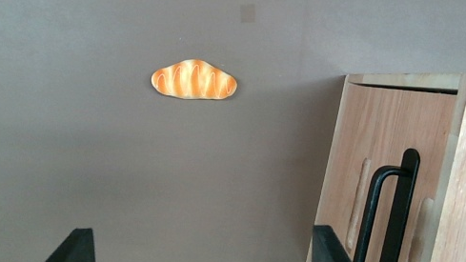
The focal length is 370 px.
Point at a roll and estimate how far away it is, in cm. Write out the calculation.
Location: (193, 80)
Edge pixels: (151, 79), (235, 79)
Apparent size = 235 - 151 = 84 px
Actual size ~ 13.5 cm
Distance from the camera = focal length * actual size / apparent size = 370 * 13.5 / 84 = 59.5 cm
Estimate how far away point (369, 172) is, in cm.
46.0
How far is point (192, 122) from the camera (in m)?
0.62
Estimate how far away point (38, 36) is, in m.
0.61
